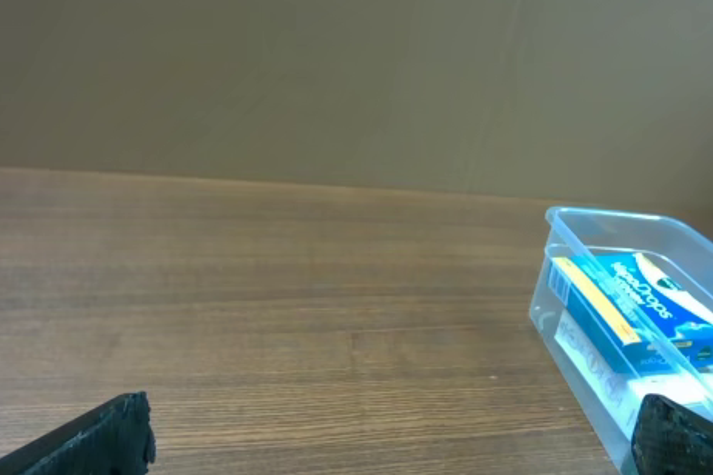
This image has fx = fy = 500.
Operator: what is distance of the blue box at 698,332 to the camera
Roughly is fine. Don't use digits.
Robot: Thirty-two centimetres.
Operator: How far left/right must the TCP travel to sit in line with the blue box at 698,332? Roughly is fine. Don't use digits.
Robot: Twenty centimetres right.
